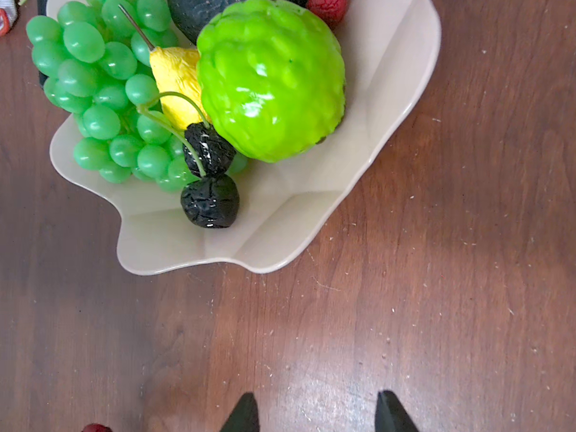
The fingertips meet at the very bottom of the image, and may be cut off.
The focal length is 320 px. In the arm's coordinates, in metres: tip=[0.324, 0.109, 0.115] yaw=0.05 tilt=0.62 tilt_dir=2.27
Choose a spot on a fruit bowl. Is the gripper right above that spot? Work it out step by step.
Fruit bowl: at (274, 230)
Where the gripper would land: (385, 319)
Gap right in the image ≈ -0.048 m
Gap up in the image ≈ 0.049 m
Image right, in the arm's axes = (cos(yaw), sin(yaw)) = (cos(0.05), sin(0.05)) = (0.999, 0.050)
Image up, in the arm's axes = (-sin(yaw), cos(yaw)) = (-0.050, 0.999)
Move = gap right · image right + gap up · image up = -0.048 · (0.999, 0.050) + 0.049 · (-0.050, 0.999) = (-0.050, 0.047) m
Target = tip + move = (0.324, 0.109) + (-0.050, 0.047) = (0.274, 0.156) m
Distance to move = √((-0.050)² + 0.047²) = 0.069 m
Lined up (within 0.02 m)? 0.069 ≥ 0.02, so no
